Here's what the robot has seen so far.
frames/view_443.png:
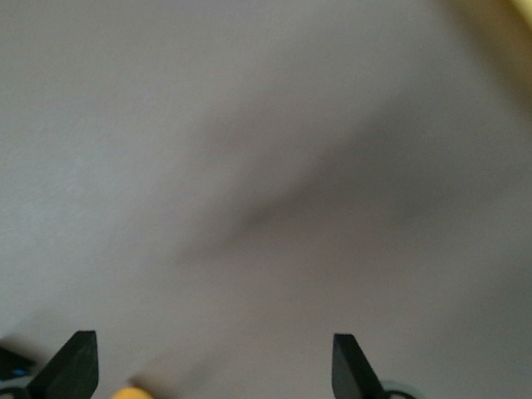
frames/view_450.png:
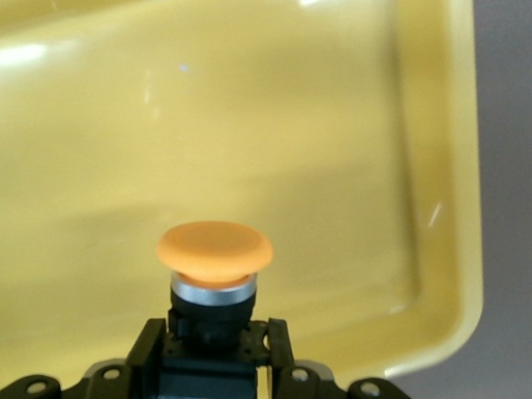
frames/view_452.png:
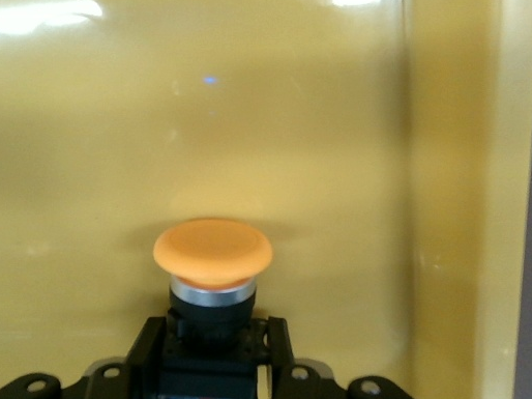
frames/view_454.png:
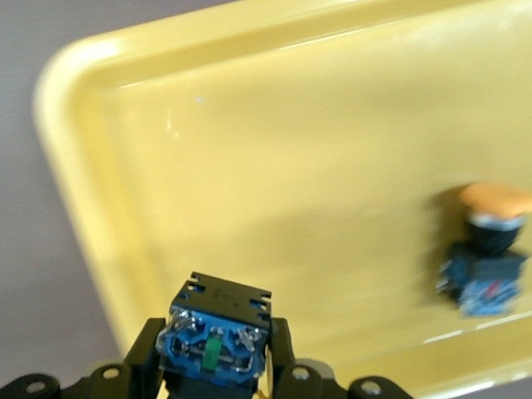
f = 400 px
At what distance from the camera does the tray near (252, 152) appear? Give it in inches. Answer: 9.4
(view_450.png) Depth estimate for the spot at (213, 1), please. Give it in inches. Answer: 7.5
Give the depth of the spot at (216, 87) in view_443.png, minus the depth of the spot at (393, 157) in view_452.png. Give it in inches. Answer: 3.7
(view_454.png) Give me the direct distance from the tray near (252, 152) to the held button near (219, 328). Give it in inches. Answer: 5.1
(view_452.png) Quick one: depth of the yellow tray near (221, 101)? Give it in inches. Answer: 5.4
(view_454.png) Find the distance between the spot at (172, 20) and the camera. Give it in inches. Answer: 7.4
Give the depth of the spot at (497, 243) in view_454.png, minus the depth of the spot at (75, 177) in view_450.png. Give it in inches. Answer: 1.7
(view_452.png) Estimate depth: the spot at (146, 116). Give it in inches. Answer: 5.4
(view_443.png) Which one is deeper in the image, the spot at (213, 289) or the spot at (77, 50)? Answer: spot at (213, 289)
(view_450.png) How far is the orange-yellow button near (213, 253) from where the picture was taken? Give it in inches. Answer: 4.9
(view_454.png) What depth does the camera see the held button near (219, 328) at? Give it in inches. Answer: 5.1
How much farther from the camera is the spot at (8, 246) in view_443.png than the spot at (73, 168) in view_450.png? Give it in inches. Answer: 1.5
